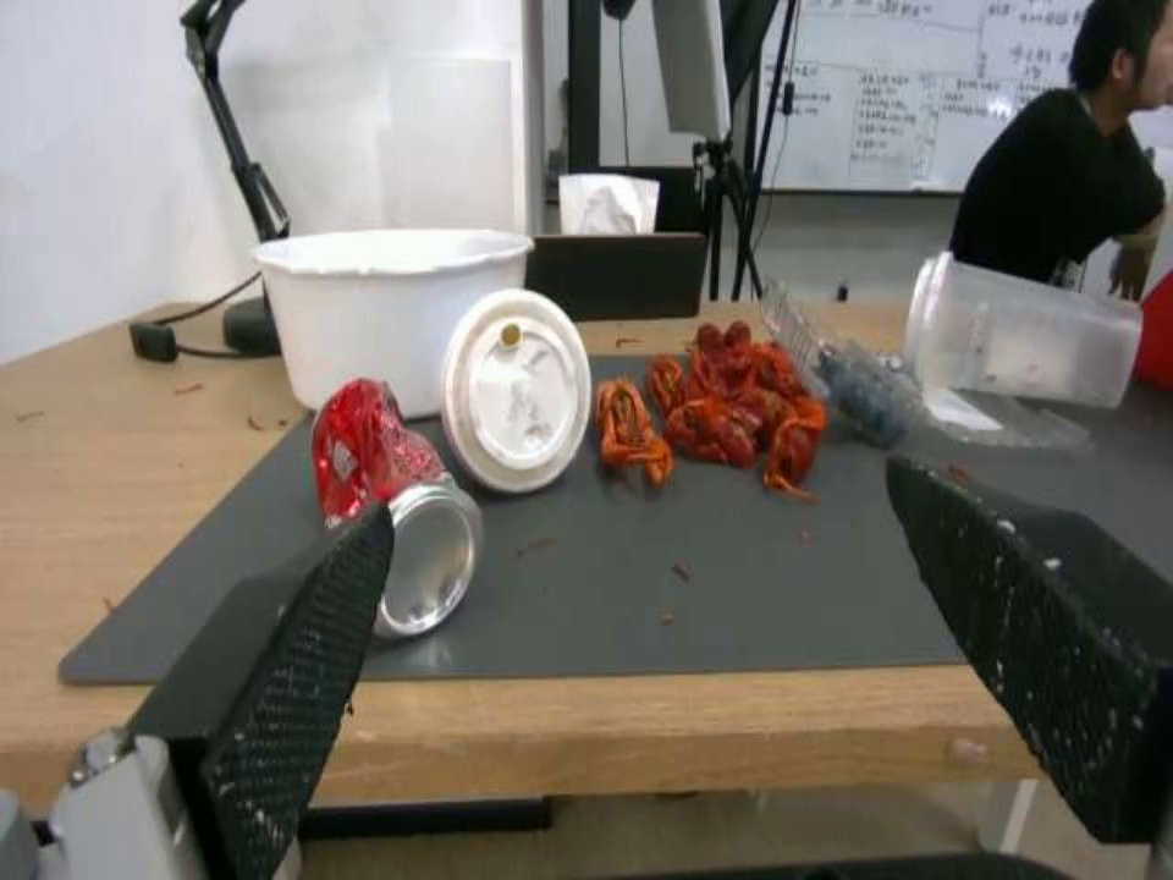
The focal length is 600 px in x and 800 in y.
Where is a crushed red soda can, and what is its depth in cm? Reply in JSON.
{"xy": [373, 460], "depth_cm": 28.6}
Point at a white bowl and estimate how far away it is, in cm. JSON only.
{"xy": [368, 303], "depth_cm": 40.9}
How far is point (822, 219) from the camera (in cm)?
274.6
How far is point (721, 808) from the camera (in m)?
1.176
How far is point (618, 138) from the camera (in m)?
2.590
